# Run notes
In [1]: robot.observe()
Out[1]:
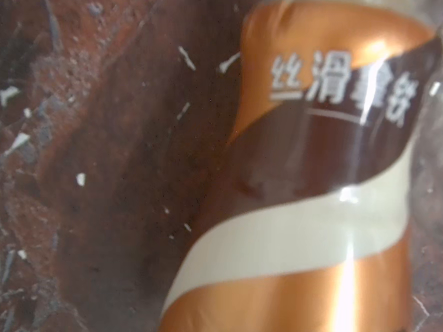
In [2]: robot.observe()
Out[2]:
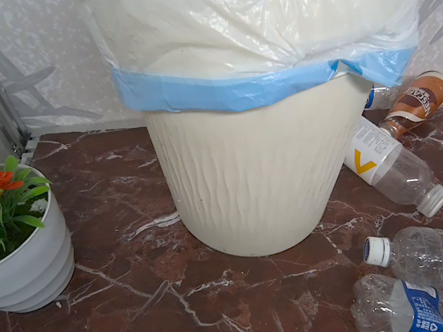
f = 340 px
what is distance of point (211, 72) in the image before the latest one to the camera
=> 8.7 centimetres
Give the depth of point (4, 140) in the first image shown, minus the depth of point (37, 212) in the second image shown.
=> -25.3 centimetres
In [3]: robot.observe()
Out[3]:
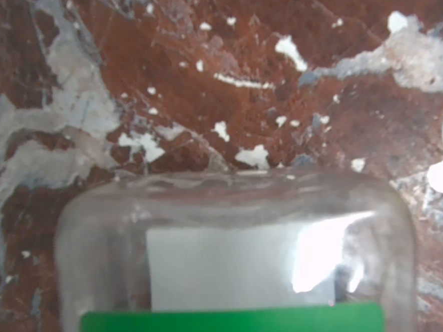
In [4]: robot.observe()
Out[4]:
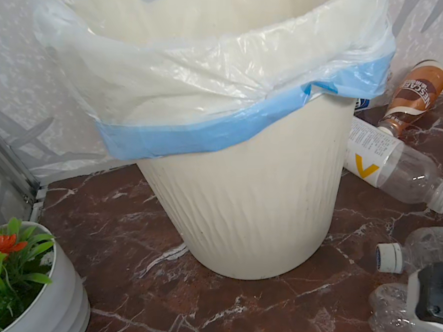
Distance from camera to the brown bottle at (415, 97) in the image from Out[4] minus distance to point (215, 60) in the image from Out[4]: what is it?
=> 31.5 centimetres
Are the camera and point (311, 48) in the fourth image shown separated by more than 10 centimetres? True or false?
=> true
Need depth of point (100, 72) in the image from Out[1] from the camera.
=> 8.8 centimetres
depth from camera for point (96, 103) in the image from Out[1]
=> 9.0 centimetres
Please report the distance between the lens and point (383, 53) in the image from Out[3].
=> 9.1 centimetres
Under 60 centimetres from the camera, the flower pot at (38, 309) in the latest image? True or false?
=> true
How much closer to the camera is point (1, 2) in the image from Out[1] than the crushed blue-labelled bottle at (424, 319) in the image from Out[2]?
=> 22.0 centimetres
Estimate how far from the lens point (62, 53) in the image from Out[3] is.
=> 9.9 centimetres
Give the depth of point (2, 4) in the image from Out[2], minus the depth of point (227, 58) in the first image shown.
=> 41.3 centimetres
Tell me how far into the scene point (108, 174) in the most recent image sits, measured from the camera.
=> 59.3 centimetres
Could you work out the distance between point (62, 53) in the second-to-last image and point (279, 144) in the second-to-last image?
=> 6.4 centimetres
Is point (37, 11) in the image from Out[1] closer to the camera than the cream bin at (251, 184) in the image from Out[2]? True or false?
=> true
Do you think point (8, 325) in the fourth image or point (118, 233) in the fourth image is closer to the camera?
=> point (8, 325) in the fourth image
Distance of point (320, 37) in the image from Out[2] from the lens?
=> 20.4 centimetres
